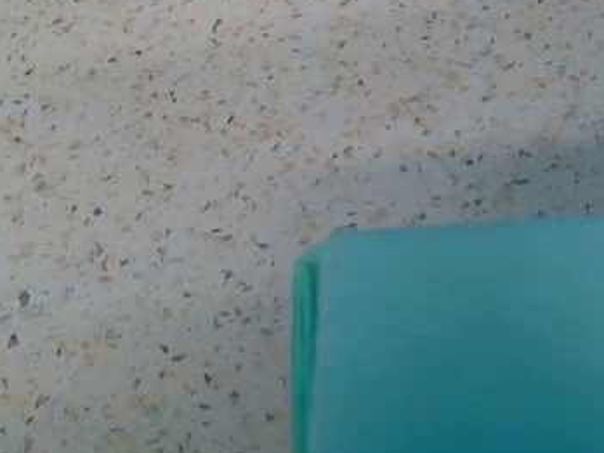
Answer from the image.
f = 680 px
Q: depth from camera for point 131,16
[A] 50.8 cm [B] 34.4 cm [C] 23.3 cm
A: [C] 23.3 cm
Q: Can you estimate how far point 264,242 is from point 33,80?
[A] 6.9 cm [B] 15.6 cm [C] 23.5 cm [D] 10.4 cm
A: [D] 10.4 cm
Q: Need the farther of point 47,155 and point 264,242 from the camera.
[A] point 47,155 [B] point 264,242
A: [A] point 47,155
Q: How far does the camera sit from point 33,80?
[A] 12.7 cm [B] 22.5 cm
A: [B] 22.5 cm
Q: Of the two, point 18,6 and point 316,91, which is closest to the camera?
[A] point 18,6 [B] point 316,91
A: [B] point 316,91
